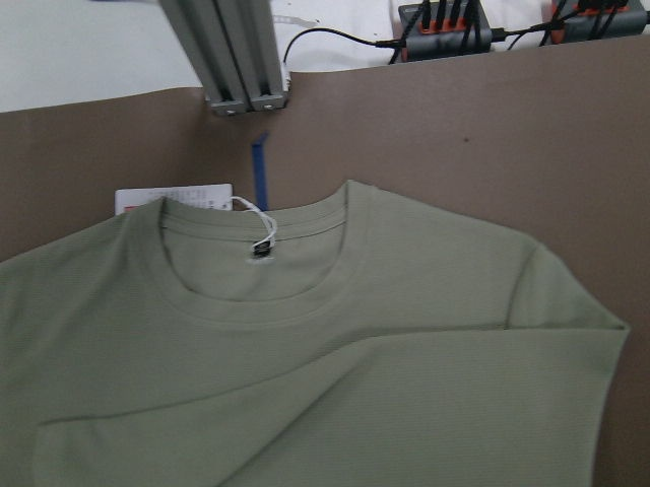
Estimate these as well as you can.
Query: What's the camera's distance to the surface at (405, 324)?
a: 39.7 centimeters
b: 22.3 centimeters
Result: a
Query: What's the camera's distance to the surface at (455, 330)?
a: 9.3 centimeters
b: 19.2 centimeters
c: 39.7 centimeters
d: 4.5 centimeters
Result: c
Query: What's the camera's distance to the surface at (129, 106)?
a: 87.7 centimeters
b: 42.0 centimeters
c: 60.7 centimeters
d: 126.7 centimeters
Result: b
